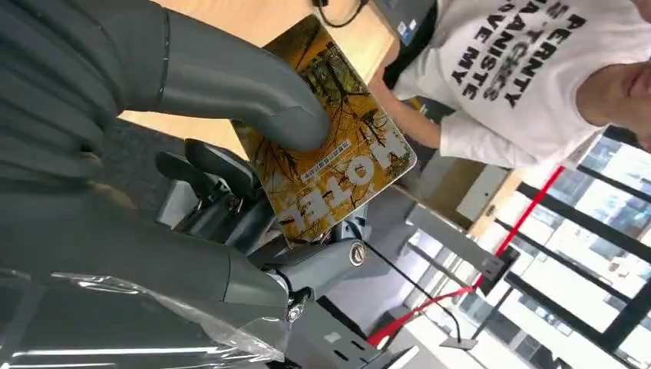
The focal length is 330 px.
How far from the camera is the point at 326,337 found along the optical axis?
1010 millimetres

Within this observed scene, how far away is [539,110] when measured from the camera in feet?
2.240

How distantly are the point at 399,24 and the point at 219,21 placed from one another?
34.9 centimetres

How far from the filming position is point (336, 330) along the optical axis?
1.058m

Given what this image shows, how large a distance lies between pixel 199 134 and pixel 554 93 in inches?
26.56

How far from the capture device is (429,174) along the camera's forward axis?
3143 millimetres

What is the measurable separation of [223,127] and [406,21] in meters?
0.395

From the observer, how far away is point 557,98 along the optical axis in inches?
25.97

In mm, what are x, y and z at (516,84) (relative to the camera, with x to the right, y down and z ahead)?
(402, -217, 698)

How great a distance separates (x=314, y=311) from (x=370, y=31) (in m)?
0.886

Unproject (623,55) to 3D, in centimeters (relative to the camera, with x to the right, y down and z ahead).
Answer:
(54.4, -24.0, 60.3)

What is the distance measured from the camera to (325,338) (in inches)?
39.45

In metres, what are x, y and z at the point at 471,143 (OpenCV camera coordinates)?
(0.336, -0.100, 0.766)

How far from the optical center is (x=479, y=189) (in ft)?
7.780

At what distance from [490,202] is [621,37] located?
6.073ft

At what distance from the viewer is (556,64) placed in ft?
2.146

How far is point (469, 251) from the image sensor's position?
3.153m
